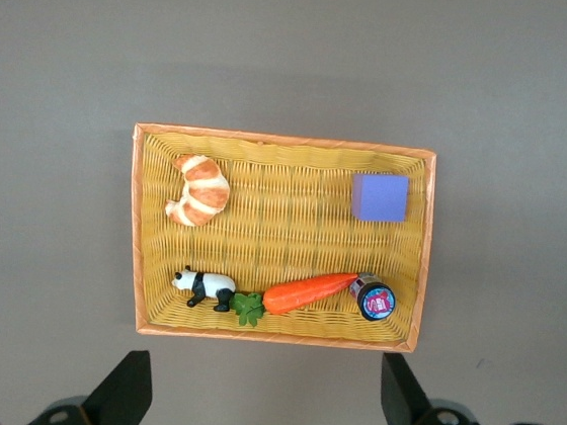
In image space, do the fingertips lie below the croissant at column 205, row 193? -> Yes
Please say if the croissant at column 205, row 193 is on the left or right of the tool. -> Left
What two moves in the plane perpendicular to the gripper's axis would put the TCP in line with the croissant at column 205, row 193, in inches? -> Left by 4.1 inches; up by 3.0 inches
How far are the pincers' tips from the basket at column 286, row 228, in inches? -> ~16.6 inches
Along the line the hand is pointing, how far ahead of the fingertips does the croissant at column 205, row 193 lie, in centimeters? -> ~36.5 centimeters
